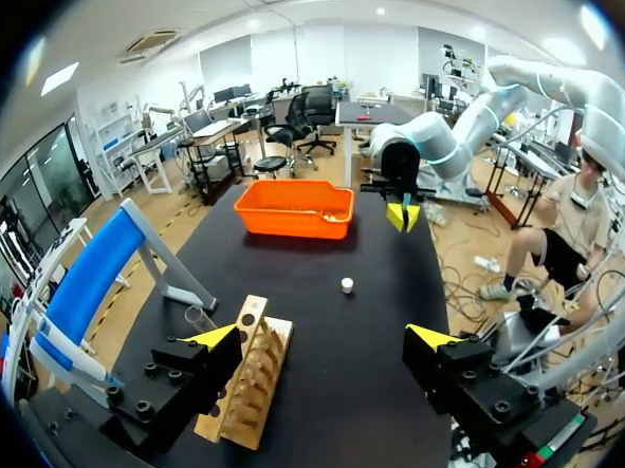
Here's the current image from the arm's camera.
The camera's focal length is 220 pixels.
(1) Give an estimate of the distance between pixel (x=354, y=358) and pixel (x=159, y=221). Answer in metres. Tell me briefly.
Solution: Just about 2.618m.
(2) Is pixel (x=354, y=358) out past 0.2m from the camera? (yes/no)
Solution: Yes
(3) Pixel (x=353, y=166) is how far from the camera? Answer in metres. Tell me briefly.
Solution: I'd say 2.275m.
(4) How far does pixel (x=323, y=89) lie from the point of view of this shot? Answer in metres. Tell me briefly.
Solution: Estimated at 2.789m.
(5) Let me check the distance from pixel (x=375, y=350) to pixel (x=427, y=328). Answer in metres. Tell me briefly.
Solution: It comes to 0.111m.
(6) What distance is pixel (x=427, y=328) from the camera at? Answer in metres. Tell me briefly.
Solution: The depth is 0.355m.
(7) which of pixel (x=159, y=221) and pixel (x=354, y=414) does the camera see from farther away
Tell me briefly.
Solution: The farther one is pixel (x=159, y=221).
